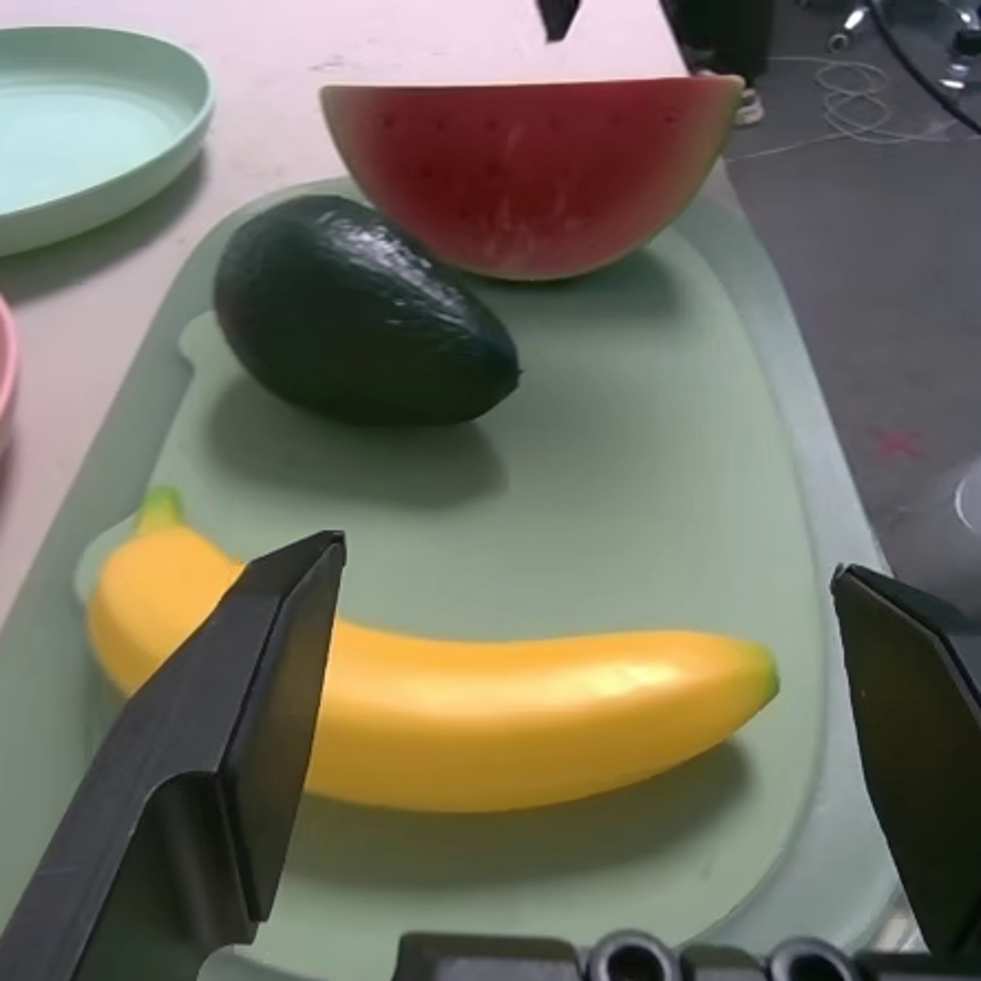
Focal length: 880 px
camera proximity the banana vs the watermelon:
The banana
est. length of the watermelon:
108 mm
